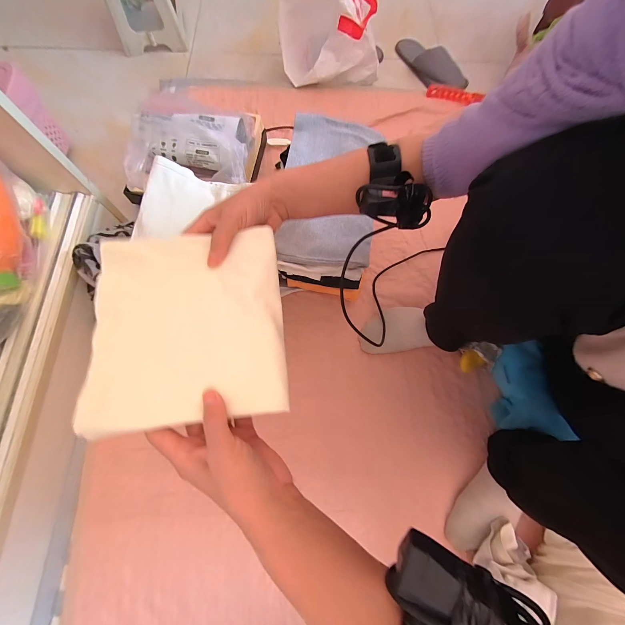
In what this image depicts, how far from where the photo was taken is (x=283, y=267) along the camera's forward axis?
45.8cm

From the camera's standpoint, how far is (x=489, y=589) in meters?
0.165

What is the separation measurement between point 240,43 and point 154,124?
543 millimetres

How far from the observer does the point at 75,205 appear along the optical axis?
1.666ft

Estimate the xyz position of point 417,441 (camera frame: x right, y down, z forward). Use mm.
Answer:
(198, 242, 505)

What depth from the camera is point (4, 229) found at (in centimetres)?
39.4

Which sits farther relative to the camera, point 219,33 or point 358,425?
point 219,33

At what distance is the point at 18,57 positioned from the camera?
810 millimetres

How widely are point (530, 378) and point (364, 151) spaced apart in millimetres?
459

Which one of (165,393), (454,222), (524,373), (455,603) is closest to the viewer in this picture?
(455,603)

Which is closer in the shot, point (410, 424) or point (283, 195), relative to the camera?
point (283, 195)

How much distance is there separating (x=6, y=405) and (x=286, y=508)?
0.479 m

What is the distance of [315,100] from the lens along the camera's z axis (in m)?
0.755

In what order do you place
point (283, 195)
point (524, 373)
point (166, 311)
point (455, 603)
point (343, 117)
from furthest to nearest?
1. point (343, 117)
2. point (524, 373)
3. point (283, 195)
4. point (166, 311)
5. point (455, 603)

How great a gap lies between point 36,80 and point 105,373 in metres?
1.095

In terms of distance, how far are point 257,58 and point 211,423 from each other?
3.664ft

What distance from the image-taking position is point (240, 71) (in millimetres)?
902

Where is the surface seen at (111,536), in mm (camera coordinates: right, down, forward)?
(-325, 361, 432)

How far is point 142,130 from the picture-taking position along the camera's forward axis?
1.806ft

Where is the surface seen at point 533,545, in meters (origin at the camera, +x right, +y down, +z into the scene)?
(0.364, 0.384, 0.442)

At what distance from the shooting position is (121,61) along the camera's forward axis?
0.823 m

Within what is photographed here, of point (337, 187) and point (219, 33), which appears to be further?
point (219, 33)

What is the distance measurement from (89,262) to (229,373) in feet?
1.251
